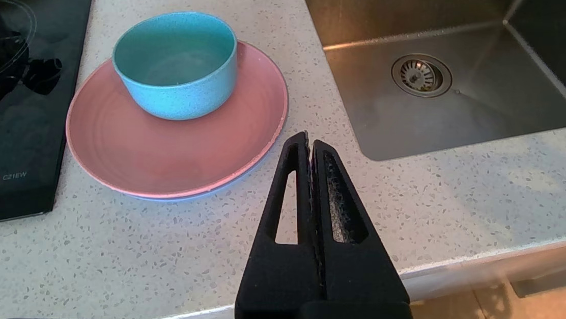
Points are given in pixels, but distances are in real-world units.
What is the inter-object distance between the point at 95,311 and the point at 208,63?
243 millimetres

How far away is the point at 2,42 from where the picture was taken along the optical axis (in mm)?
377

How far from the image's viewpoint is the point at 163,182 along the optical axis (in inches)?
10.90

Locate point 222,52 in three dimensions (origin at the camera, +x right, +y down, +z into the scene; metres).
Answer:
(-0.061, -0.107, 0.329)

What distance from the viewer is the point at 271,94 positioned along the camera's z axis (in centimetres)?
30.3

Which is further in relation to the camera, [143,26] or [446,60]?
[446,60]

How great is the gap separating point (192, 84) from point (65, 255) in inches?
6.99

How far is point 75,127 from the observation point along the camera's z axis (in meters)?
0.278

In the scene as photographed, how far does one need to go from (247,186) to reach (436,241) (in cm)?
15.9

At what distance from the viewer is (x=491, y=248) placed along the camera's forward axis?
257 mm

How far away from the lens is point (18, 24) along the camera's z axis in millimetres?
390

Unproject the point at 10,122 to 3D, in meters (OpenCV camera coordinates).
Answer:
(-0.279, -0.038, 0.330)

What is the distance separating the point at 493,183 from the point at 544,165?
0.167ft

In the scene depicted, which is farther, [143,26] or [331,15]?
[331,15]

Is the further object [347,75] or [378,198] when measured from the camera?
[347,75]

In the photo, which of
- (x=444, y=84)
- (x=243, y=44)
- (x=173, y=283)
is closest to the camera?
(x=173, y=283)

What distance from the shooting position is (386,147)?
55.7cm

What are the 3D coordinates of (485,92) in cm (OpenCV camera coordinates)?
(37.5, -12.4, 62.0)

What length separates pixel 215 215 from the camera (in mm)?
281

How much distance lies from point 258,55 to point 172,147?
4.78 inches

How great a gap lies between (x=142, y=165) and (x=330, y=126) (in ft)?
0.565

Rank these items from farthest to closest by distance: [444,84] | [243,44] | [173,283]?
[444,84]
[243,44]
[173,283]

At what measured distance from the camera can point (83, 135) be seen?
278 mm
